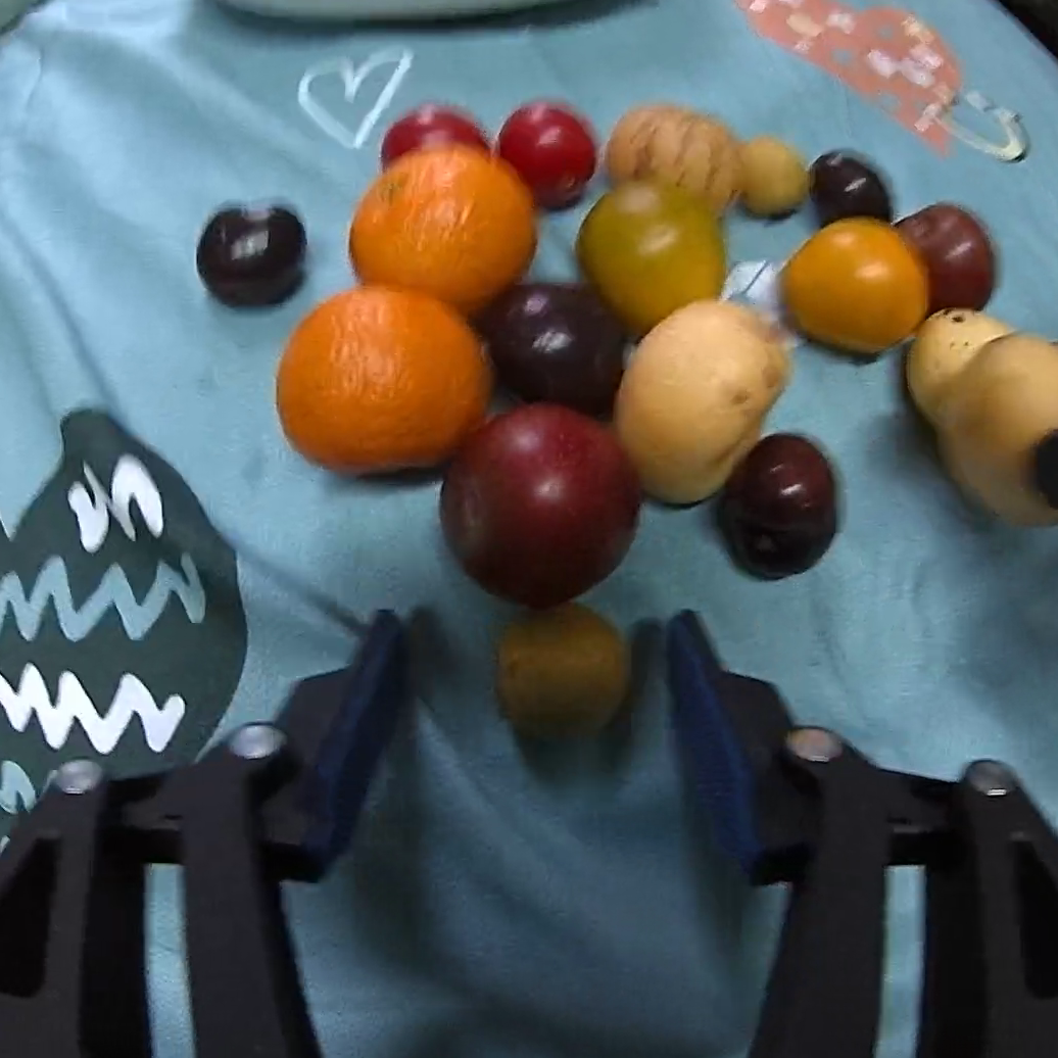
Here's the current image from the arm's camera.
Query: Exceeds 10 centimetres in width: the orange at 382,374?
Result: No
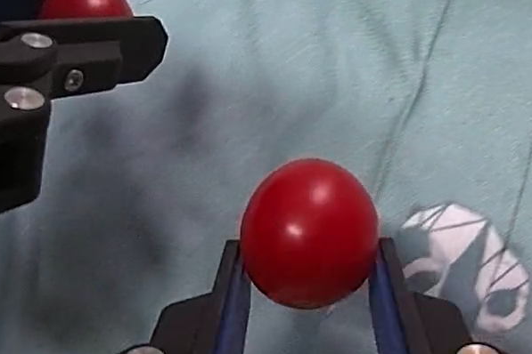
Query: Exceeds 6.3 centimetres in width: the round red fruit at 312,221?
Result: No
